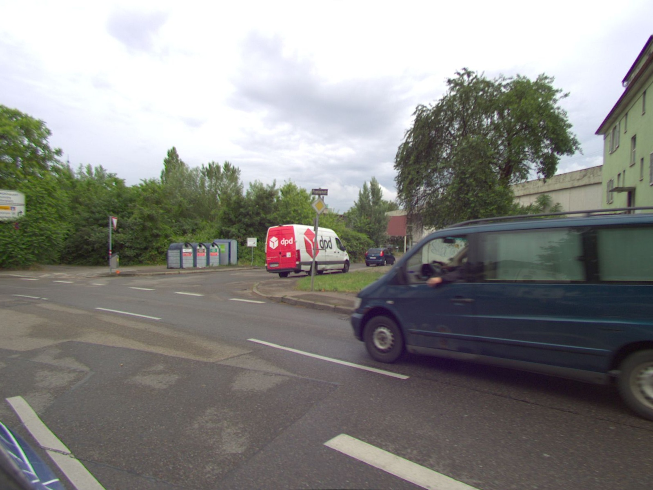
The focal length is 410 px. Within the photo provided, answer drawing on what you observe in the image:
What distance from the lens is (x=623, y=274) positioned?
143 inches

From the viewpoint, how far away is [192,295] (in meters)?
13.7

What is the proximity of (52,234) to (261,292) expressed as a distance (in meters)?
19.1

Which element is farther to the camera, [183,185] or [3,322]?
[183,185]

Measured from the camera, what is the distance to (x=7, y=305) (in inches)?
438

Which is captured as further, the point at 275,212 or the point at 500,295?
the point at 275,212

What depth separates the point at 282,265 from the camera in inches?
776

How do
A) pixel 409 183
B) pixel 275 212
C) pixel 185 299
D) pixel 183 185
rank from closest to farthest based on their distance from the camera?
1. pixel 185 299
2. pixel 409 183
3. pixel 275 212
4. pixel 183 185

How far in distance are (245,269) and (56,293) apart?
14.1 m

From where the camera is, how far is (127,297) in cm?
1323

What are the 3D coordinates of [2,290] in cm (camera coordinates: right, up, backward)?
(-1237, -168, -1602)

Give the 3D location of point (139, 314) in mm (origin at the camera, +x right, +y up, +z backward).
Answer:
(-4262, -1541, -9473)

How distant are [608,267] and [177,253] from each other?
26124mm

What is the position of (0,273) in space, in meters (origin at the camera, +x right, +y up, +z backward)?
(-19.12, -1.61, -24.59)

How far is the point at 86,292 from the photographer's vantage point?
599 inches

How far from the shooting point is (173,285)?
18.1 meters

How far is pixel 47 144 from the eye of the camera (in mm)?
28651

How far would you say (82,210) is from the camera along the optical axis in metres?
37.1

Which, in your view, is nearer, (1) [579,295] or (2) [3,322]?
(1) [579,295]

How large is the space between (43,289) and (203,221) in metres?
23.7

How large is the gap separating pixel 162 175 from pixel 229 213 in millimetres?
23722

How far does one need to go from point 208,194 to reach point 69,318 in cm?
3202

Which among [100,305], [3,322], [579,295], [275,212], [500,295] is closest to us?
[579,295]
